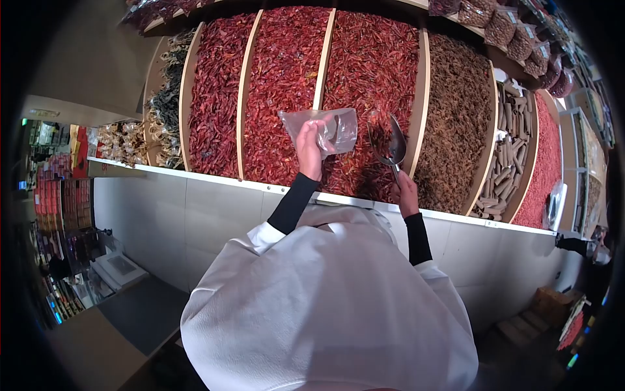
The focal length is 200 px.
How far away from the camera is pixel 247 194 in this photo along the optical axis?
1431mm

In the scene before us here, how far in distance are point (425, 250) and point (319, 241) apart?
0.983ft

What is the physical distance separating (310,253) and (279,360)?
7.56 inches

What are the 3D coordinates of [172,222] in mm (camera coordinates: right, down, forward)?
(-1635, 308, 1816)

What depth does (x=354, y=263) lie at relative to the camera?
30.2 centimetres

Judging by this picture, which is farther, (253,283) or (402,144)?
(402,144)

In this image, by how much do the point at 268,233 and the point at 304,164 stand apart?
167mm

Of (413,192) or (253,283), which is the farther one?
(413,192)

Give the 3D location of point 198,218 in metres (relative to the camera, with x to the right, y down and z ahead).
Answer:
(-1.117, 0.218, 1.638)

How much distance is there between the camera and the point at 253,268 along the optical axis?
0.301 m

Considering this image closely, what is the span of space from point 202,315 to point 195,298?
0.060 m

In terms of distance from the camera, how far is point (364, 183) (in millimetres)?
652

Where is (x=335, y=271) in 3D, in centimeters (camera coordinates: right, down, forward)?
(2.6, 11.2, 28.0)

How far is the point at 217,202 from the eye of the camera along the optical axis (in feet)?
5.042

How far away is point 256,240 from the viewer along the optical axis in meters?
0.415

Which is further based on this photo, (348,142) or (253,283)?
(348,142)

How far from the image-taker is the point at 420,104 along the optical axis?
0.507 metres

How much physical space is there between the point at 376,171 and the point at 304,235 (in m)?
0.372

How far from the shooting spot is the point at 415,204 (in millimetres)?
474

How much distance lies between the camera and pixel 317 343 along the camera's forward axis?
166 millimetres

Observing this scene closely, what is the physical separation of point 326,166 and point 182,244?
197.6cm
